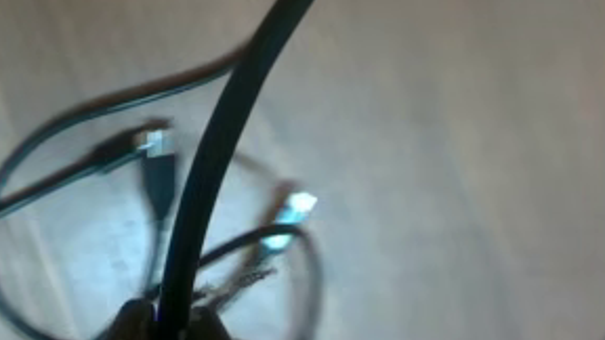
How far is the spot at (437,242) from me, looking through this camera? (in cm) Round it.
~37 centimeters

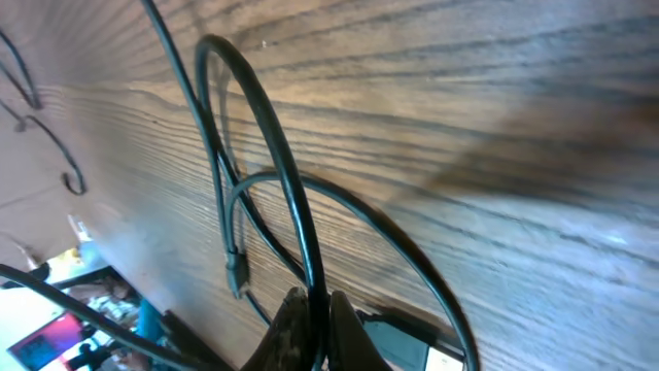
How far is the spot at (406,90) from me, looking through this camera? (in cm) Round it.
~9 centimeters

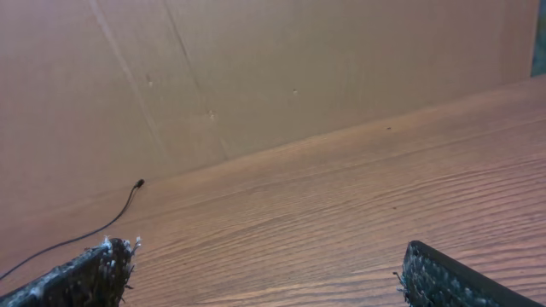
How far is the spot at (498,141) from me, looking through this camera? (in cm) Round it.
~41 centimeters

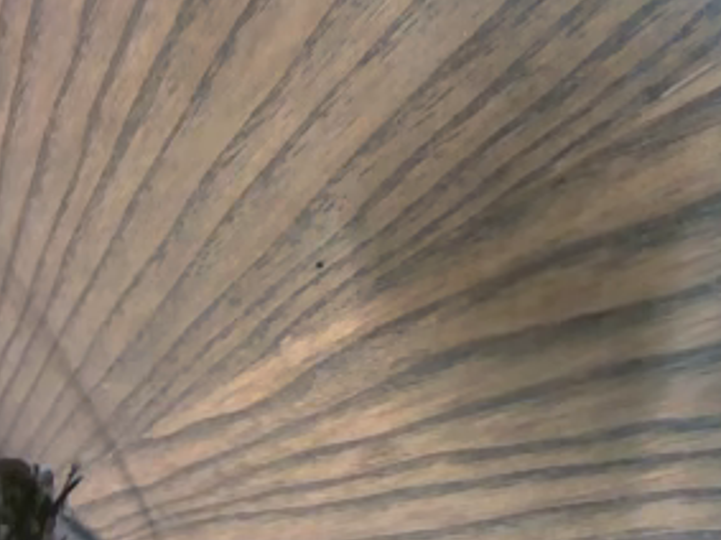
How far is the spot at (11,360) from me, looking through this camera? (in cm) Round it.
~27 centimeters

